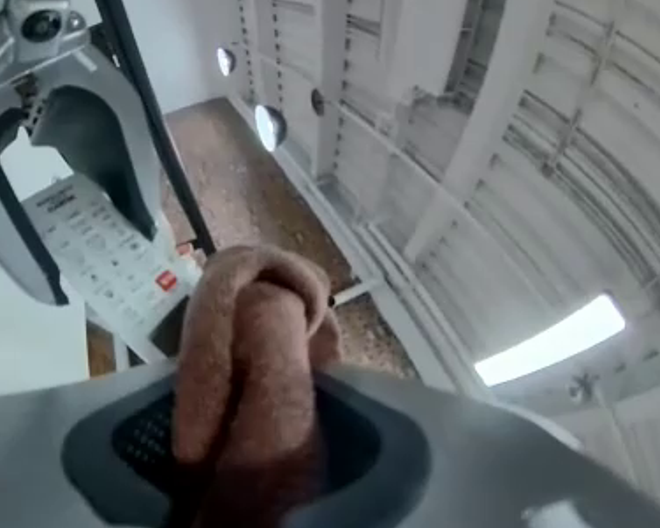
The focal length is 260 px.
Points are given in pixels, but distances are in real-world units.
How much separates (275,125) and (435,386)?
3.085 meters

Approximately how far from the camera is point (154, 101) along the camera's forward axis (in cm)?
67.0

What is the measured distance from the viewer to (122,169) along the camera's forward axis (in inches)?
4.31

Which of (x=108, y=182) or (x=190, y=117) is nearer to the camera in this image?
(x=108, y=182)

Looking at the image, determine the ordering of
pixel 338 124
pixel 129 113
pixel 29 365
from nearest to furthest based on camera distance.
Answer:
pixel 129 113 < pixel 29 365 < pixel 338 124

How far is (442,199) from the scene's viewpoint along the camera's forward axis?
207.4cm

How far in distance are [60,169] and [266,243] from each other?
9.722ft

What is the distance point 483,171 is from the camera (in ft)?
6.288

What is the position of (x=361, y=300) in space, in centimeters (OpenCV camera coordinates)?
(35.4, 39.8, 304.6)

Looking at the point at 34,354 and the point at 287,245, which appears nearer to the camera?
the point at 34,354

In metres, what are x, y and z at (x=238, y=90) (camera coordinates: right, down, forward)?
(-1.941, -4.050, 5.130)

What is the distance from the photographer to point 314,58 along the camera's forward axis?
297.0 cm

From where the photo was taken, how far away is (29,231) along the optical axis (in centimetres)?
6.6

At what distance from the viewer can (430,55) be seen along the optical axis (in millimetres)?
1478

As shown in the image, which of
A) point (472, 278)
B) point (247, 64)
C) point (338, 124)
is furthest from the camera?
point (247, 64)

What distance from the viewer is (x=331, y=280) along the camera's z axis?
3.128 m

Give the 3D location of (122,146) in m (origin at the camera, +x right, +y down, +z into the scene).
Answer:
(-0.106, -0.061, 0.102)

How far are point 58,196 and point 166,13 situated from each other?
616.8 centimetres

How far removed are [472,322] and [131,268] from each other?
3.028m

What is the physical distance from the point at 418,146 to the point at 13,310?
2.715 metres

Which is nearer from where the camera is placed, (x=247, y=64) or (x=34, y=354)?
(x=34, y=354)

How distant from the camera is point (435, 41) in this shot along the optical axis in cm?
139.2

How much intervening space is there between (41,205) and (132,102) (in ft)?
0.249
